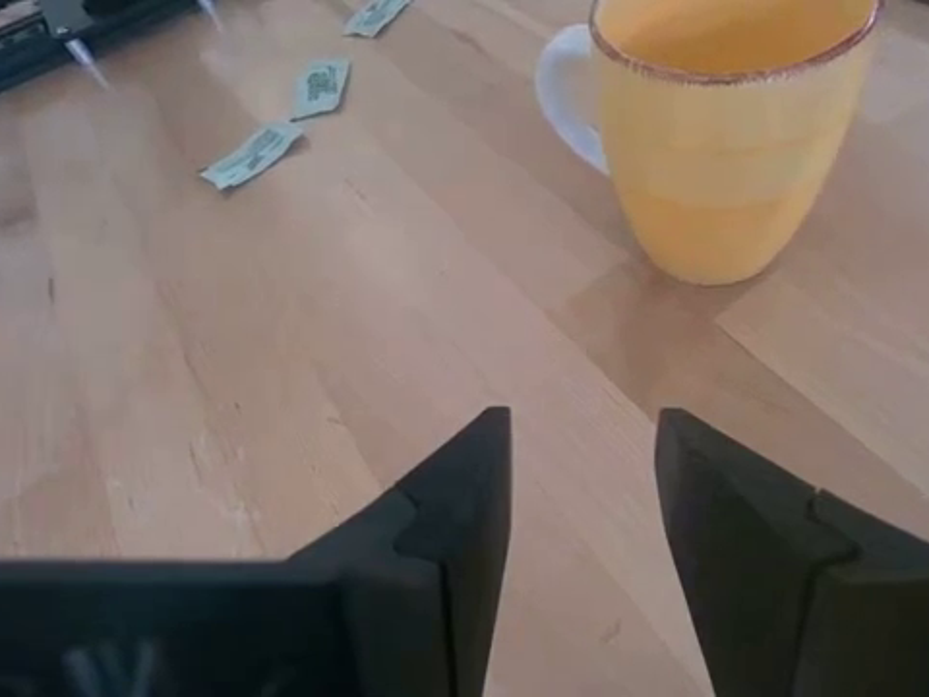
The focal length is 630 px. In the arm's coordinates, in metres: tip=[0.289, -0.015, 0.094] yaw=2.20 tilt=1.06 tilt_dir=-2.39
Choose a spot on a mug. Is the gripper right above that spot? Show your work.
Mug: pixel (728, 78)
Spot straight below the gripper: (634, 627)
Offset right in the picture ≈ 0.045 m
Offset up in the picture ≈ 0.113 m
Picture right, in the arm's axes = (cos(yaw), sin(yaw)) = (cos(2.20), sin(2.20)) = (-0.589, 0.808)
Picture up, in the arm's axes = (-sin(yaw), cos(yaw)) = (-0.808, -0.589)
Move = offset right * picture right + offset up * picture up = 0.045 * (-0.589, 0.808) + 0.113 * (-0.808, -0.589) = (-0.118, -0.030) m
Target = tip + move = (0.289, -0.015) + (-0.118, -0.030) = (0.171, -0.045) m
Distance to move = sqrt((-0.118)^2 + (-0.030)^2) = 0.122 m
Lined up (within 0.02 m)? 0.122 >= 0.02, so no
